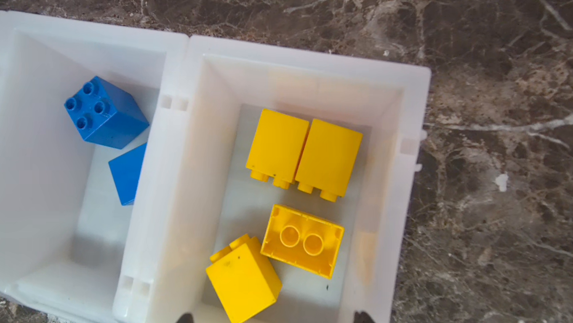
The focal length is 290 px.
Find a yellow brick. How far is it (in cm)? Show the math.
Position in the image: (281, 130)
Edges: (252, 142), (299, 156)
Size in the image = √((299 - 252)² + (156 - 142)²) = 49 px
Real size ≈ 3.1 cm
Distance from the camera = focal length · real size / size in the image = 290 · 3.1 / 49 = 18.3 cm
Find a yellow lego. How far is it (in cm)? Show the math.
Position in the image: (301, 239)
Edges: (267, 228), (338, 253)
Size in the image = √((338 - 267)² + (253 - 228)²) = 75 px
Real size ≈ 4.8 cm
Distance from the camera = focal length · real size / size in the image = 290 · 4.8 / 75 = 18.6 cm
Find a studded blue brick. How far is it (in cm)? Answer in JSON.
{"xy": [105, 113], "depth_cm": 19.3}
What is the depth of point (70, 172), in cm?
22.1
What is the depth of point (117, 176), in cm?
19.9
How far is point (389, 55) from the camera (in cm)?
20.9
